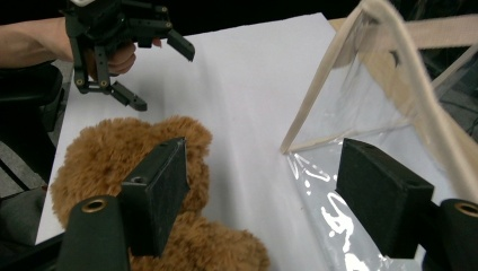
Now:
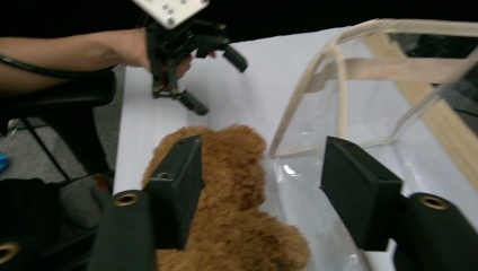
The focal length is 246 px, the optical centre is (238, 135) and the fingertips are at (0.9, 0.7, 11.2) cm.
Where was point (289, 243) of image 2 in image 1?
[229, 252]
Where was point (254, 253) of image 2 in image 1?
[175, 269]
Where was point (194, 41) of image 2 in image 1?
[128, 25]
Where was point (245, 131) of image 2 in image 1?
[184, 123]
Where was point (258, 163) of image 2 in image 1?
[199, 158]
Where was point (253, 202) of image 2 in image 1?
[188, 206]
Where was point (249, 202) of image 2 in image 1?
[184, 206]
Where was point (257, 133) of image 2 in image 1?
[200, 125]
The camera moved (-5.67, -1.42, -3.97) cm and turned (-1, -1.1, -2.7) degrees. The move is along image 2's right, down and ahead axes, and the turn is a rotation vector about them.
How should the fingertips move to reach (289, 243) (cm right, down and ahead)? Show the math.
Same point in image 1: (229, 252)
Lens distortion: small
Without the rotation = (229, 252) rotated by (1, 1.1, 2.7) degrees = (228, 246)
Shift in x = 228 - 289 = -61 px
Pixels from centre = 228 - 238 = -10 px
Depth = (focal length * move right - pixels from centre * move ahead) / shift = (246 * (-5.67) - (-10) * (-3.97)) / (-61) = (-1394.82 - 39.7) / (-61) = -1434.52 / (-61) = 23.5 cm
Right of the camera = (x - centre x) * depth / focal length = (289 - 238) * 23.5 / 246 = 4.9 cm
Down from the camera = (y - centre y) * depth / focal length = (243 - 135) * 23.5 / 246 = 10.3 cm
Offset = (right, down, depth) - fingertips = (4.9, 10.3, 23.5) - (0.9, 0.7, 11.2) = (4.0, 9.6, 12.3) cm
Between the fingers? no
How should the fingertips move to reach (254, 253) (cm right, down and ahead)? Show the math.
Same point in image 1: (175, 269)
Lens distortion: small
Without the rotation = (175, 269) rotated by (1, 1.1, 2.7) degrees = (175, 260)
Shift in x = 175 - 254 = -79 px
Pixels from centre = 175 - 238 = -63 px
Depth = (focal length * move right - pixels from centre * move ahead) / shift = (246 * (-5.67) - (-63) * (-3.97)) / (-79) = (-1394.82 - 250.11) / (-79) = -1644.93 / (-79) = 20.8 cm
Right of the camera = (x - centre x) * depth / focal length = (254 - 238) * 20.8 / 246 = 1.4 cm
Down from the camera = (y - centre y) * depth / focal length = (253 - 135) * 20.8 / 246 = 10.0 cm
Offset = (right, down, depth) - fingertips = (1.4, 10.0, 20.8) - (0.9, 0.7, 11.2) = (0.5, 9.3, 9.6) cm
Between the fingers? no
